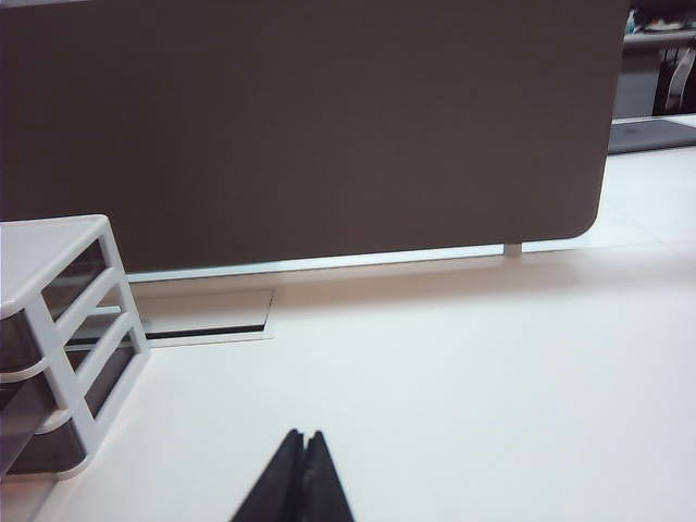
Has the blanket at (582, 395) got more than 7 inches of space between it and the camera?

no blanket in this image

Point to any drawer, then give the depth in inches.

(60, 338), 14.7 inches

the depth at the point at (104, 236) in inches?

17.7 inches

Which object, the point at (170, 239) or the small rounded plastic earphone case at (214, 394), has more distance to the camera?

no small rounded plastic earphone case visible

For this image, determine the depth of the point at (638, 132). Answer in inches.

45.6 inches

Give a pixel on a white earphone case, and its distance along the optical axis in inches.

not in the image

